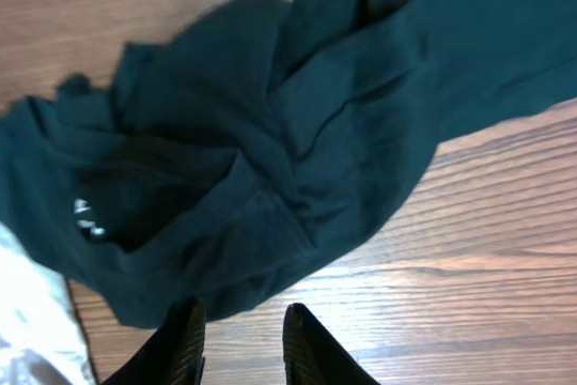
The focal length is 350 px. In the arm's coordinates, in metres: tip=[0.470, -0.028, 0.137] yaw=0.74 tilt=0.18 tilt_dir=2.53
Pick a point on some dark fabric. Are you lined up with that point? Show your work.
Dark fabric: pixel (187, 183)
Spot straight below the gripper: (254, 190)
Offset right in the picture ≈ -0.041 m
Offset up in the picture ≈ 0.005 m
Picture right, in the arm's axes = (cos(yaw), sin(yaw)) = (cos(0.74), sin(0.74)) = (0.738, 0.674)
Picture up, in the arm's axes = (-sin(yaw), cos(yaw)) = (-0.674, 0.738)
Move = offset right × picture right + offset up × picture up = -0.041 × (0.738, 0.674) + 0.005 × (-0.674, 0.738) = (-0.034, -0.024) m
Target = tip + move = (0.470, -0.028) + (-0.034, -0.024) = (0.436, -0.052) m
Length of the move = √((-0.034)² + (-0.024)²) = 0.042 m
Lined up (within 0.02 m)? 0.042 ≥ 0.02, so no
